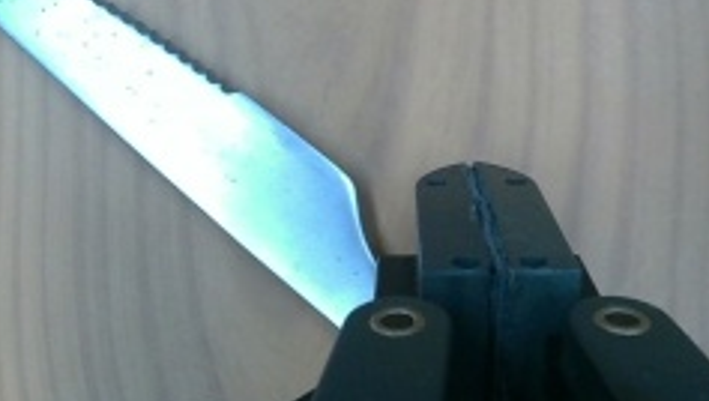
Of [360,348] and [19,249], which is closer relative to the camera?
[360,348]

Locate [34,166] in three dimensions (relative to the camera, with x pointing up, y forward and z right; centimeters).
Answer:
(0.6, 12.3, -5.7)

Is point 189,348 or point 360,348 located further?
point 189,348

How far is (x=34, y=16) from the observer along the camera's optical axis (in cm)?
12.3

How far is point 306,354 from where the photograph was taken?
11.5cm

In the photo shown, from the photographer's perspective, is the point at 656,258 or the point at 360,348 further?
the point at 656,258

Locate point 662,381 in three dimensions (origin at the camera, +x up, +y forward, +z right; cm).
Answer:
(-1.8, 6.1, 3.1)

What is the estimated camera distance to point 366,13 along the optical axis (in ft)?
0.38

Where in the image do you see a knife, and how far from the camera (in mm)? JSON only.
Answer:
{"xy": [183, 133], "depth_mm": 119}

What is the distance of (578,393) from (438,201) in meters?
0.04

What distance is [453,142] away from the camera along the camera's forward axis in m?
0.11

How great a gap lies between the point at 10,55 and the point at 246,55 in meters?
0.04

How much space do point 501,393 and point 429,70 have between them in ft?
0.20

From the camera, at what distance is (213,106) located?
0.12m

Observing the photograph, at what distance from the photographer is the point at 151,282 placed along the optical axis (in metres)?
0.12

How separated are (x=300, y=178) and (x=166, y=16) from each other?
3.8 centimetres

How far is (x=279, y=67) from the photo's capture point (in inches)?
4.66

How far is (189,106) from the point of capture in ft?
0.39
